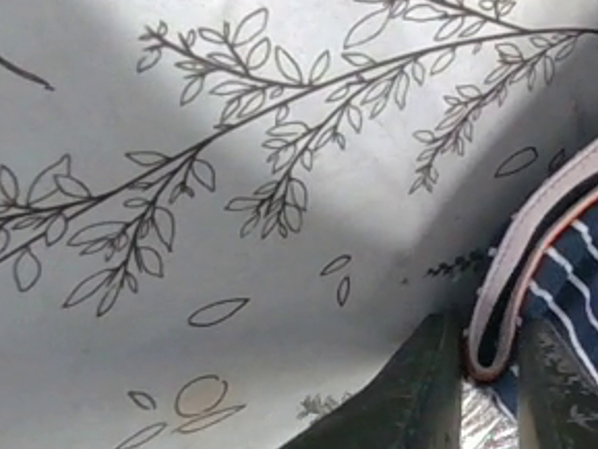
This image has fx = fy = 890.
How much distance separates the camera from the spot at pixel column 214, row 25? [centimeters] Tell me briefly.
Its depth is about 10.1 cm.

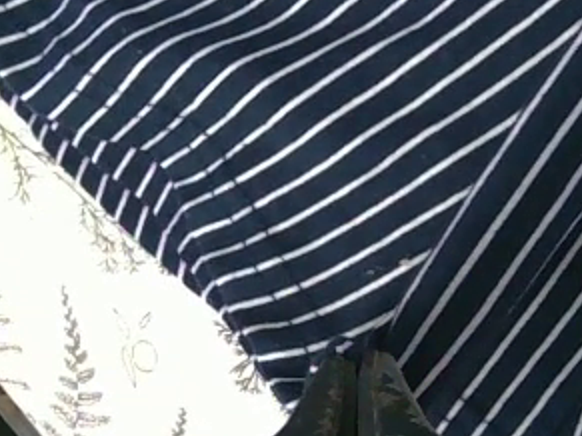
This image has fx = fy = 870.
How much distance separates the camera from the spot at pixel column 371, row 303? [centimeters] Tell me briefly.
Its depth is about 17.7 cm.

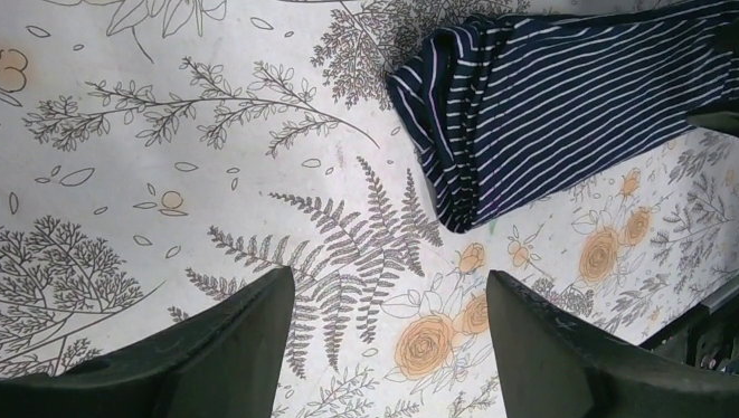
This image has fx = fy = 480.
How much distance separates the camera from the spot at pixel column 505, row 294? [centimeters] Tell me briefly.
Its depth is about 12.0 cm.

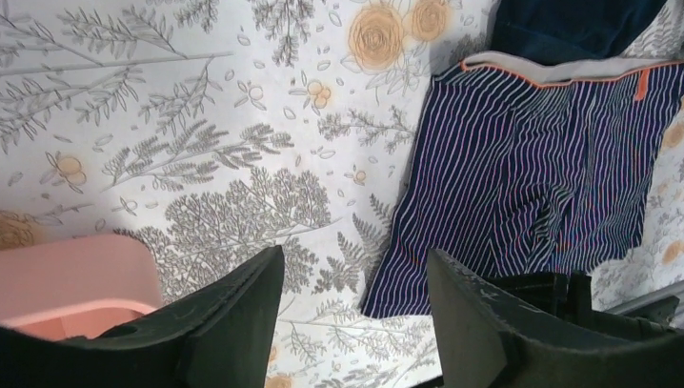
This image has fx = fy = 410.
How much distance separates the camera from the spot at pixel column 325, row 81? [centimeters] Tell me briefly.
Its depth is about 26.0 cm.

